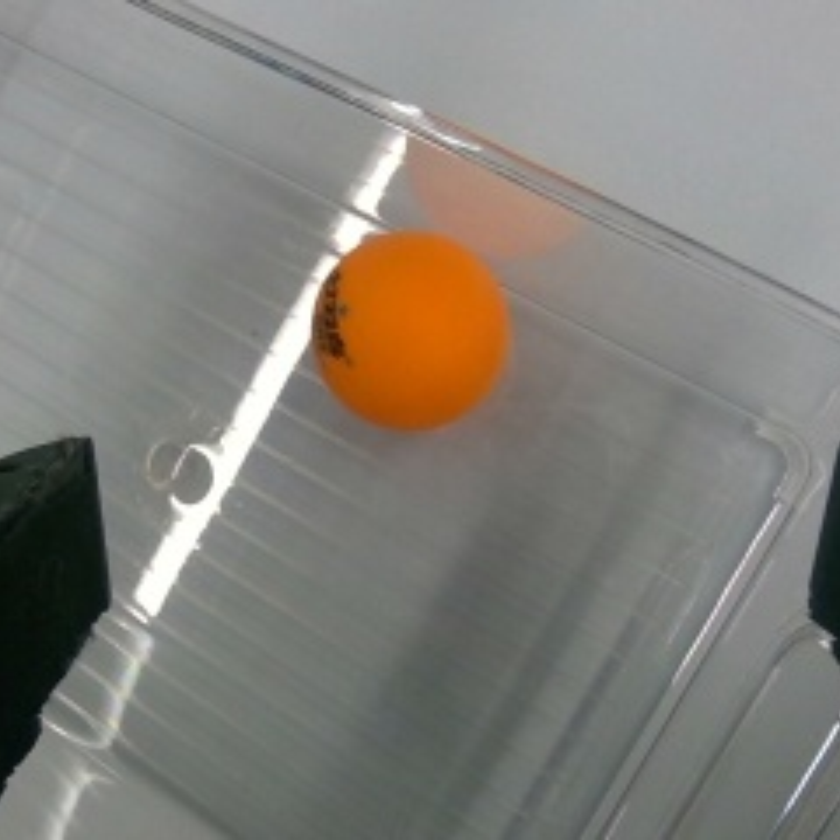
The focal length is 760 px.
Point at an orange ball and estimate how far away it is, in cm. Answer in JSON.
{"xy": [411, 306], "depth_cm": 13.5}
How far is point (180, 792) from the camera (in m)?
0.186
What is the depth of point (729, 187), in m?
0.165
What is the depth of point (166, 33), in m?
0.194
